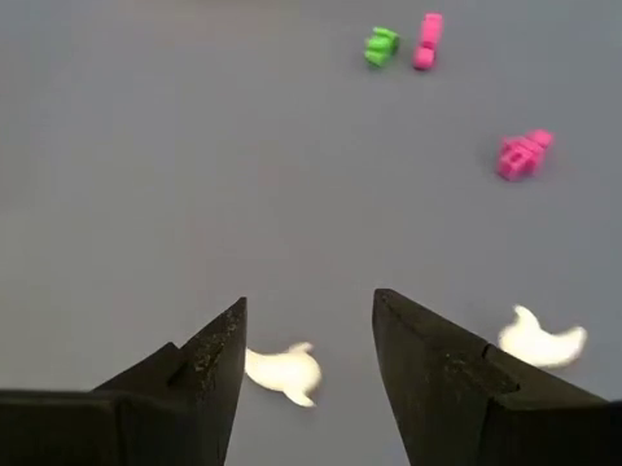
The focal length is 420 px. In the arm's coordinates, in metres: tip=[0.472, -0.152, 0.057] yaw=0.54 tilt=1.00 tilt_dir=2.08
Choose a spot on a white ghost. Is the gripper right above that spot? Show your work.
White ghost: pixel (285, 373)
Spot straight below the gripper: (284, 374)
Error right in the image ≈ 0.000 m
Error up in the image ≈ 0.000 m
Image right, in the arm's axes = (cos(yaw), sin(yaw)) = (cos(0.54), sin(0.54)) = (0.858, 0.514)
Image up, in the arm's axes = (-sin(yaw), cos(yaw)) = (-0.514, 0.858)
Move = error right · image right + error up · image up = 0.000 · (0.858, 0.514) + 0.000 · (-0.514, 0.858) = (0.000, 0.000) m
Goal = tip + move = (0.472, -0.152) + (0.000, 0.000) = (0.472, -0.152) m
Length of the move = √(0.000² + 0.000²) = 0.000 m
Lined up (within 0.02 m)? 0.000 < 0.02, so yes
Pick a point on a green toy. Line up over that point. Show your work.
Green toy: pixel (382, 43)
Spot straight below the gripper: (284, 374)
Error right in the image ≈ 0.064 m
Error up in the image ≈ 0.197 m
Image right, in the arm's axes = (cos(yaw), sin(yaw)) = (cos(0.54), sin(0.54)) = (0.858, 0.514)
Image up, in the arm's axes = (-sin(yaw), cos(yaw)) = (-0.514, 0.858)
Move = error right · image right + error up · image up = 0.064 · (0.858, 0.514) + 0.197 · (-0.514, 0.858) = (-0.046, 0.202) m
Goal = tip + move = (0.472, -0.152) + (-0.046, 0.202) = (0.426, 0.050) m
Length of the move = √((-0.046)² + 0.202²) = 0.207 m
Lined up before moving (within 0.02 m)? 0.207 ≥ 0.02, so no
